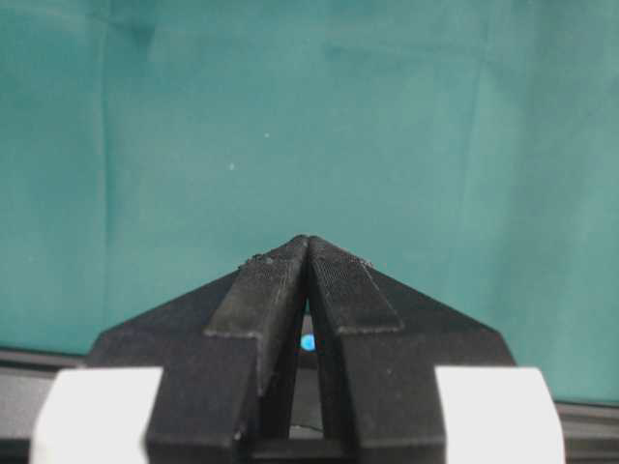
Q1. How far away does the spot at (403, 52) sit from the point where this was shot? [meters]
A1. 0.404 m

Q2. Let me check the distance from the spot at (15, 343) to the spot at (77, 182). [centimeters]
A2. 13.3 cm

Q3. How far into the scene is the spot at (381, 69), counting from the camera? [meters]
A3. 0.407 m

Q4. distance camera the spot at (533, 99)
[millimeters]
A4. 411 mm

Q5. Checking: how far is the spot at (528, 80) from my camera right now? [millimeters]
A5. 408 mm

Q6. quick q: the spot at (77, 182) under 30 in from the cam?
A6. yes

